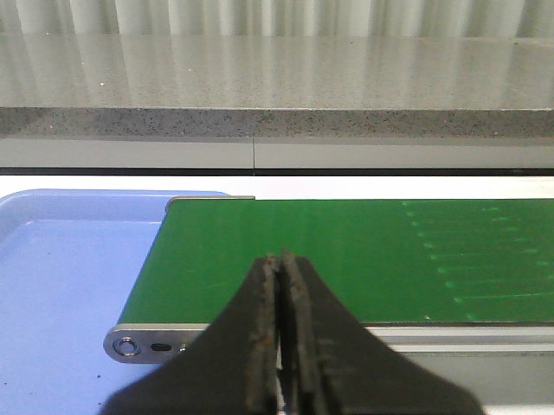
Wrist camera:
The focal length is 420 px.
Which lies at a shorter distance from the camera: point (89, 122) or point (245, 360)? point (245, 360)
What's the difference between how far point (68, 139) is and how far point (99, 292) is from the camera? 186 mm
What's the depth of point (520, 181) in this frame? 553 mm
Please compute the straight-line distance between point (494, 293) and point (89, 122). 487 mm
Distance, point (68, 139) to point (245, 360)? 564 mm
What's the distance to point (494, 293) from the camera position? 276 mm
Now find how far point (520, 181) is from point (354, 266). 368 mm
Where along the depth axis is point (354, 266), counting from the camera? 301 mm
